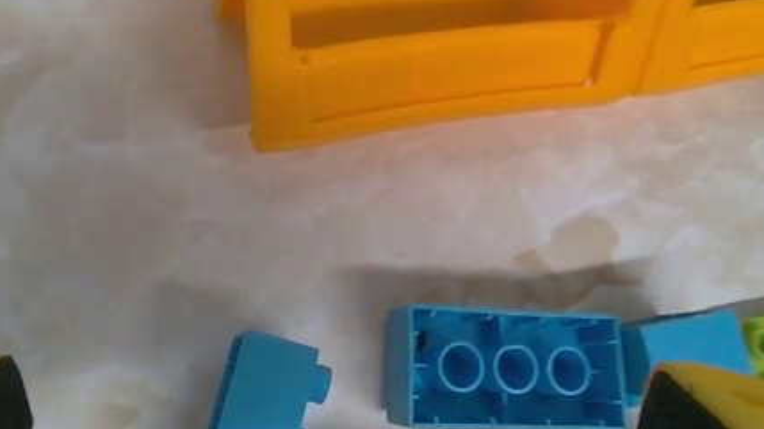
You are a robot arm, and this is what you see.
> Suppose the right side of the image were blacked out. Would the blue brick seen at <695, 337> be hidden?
yes
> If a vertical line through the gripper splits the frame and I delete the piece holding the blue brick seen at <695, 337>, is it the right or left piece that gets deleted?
right
